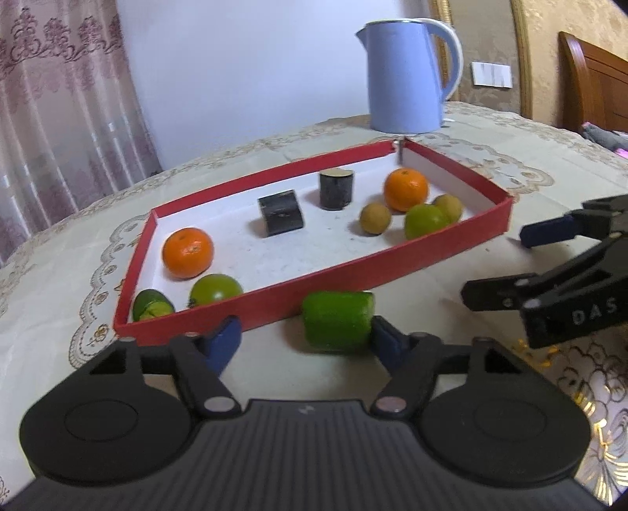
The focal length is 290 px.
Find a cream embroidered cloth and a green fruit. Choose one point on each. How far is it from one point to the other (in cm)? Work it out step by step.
Cream embroidered cloth: pixel (59, 286), depth ≈ 26.7 cm
Green fruit: pixel (336, 320), depth ≈ 14.1 cm
Offset in the image plane ≈ 32.4 cm
Depth offset = 26.7 − 14.1 = 12.6 cm
Straight-line distance = √(offset in the image plane² + depth offset²) = √(32.4² + 12.6²) = 34.8 cm
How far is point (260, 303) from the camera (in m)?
0.17
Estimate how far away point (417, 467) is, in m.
0.04
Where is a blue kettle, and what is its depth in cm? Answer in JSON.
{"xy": [406, 92], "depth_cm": 46.3}
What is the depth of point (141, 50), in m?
0.88
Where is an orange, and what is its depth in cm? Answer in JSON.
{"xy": [406, 187], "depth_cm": 24.6}
